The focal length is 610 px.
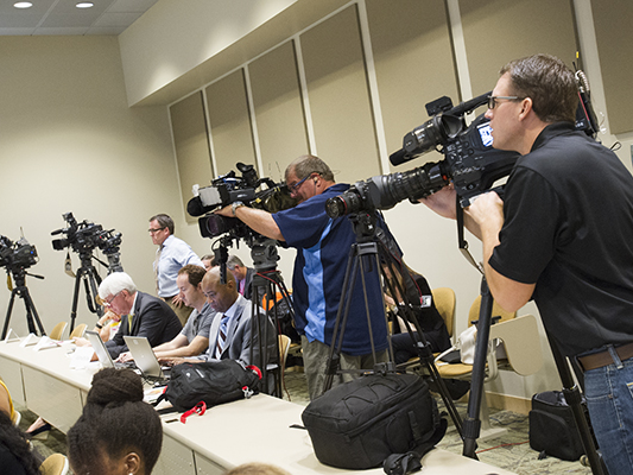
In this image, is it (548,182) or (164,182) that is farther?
(164,182)

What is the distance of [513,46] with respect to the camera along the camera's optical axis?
3.45 m

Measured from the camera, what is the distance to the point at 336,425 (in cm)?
150

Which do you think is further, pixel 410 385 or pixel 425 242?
pixel 425 242

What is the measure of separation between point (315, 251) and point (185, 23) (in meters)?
4.34

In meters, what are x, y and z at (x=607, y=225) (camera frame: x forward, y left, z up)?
(1.14, -0.55, 0.02)

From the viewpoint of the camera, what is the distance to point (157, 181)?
7.56m

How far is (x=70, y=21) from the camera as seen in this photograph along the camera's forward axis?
6716mm

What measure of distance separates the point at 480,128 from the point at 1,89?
6.67 metres

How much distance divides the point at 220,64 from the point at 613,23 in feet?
12.7

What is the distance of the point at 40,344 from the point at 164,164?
3.61 metres

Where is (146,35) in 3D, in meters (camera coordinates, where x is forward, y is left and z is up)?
(6.81, 1.87, 2.23)

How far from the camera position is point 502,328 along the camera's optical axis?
2988 millimetres

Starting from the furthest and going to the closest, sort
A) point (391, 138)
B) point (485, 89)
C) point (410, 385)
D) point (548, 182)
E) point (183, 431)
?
point (391, 138)
point (485, 89)
point (183, 431)
point (410, 385)
point (548, 182)

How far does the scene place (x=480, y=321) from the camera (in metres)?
1.70

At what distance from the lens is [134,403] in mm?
1599

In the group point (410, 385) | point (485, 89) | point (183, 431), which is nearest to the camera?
point (410, 385)

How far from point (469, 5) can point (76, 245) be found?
13.8ft

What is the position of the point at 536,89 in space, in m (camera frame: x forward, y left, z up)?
(1.24, -0.45, 0.30)

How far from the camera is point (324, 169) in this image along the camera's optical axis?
2646mm

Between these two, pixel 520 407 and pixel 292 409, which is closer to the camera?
pixel 292 409

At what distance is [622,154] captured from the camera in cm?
302

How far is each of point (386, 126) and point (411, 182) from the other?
2.66m
